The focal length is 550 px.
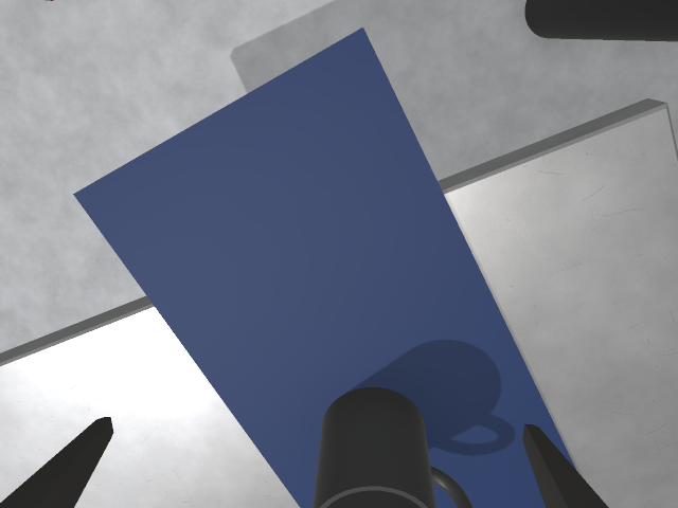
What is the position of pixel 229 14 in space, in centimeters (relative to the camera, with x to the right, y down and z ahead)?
(-17.9, -39.1, 89.1)

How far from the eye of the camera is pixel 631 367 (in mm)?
367

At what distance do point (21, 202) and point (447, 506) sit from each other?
96.2 centimetres

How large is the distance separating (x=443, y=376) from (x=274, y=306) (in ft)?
0.407

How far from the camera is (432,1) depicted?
870mm

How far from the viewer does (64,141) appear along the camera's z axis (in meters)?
0.984

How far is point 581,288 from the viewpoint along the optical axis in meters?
0.347

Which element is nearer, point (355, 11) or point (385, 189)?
point (385, 189)

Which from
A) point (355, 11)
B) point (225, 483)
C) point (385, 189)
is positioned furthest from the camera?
point (355, 11)

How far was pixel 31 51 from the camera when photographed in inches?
36.55

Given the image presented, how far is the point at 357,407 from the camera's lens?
0.361 meters

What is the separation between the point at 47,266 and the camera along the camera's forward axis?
1.079 m

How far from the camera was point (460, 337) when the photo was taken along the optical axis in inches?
14.23

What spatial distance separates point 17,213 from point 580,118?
103.6 cm

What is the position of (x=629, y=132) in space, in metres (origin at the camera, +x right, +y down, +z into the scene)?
(0.165, -0.069, 0.310)

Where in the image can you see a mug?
(377, 455)

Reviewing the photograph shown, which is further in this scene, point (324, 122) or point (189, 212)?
point (189, 212)

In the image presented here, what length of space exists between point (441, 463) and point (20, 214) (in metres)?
0.961
